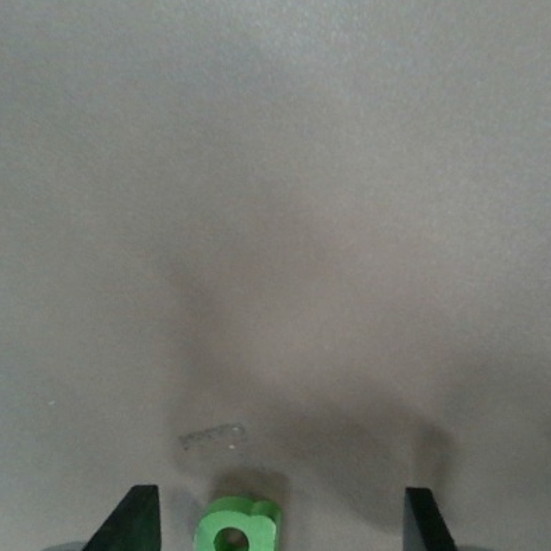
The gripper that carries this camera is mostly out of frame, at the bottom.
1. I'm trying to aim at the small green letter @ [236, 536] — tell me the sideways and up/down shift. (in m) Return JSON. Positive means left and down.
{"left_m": 0.013, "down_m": 0.002}
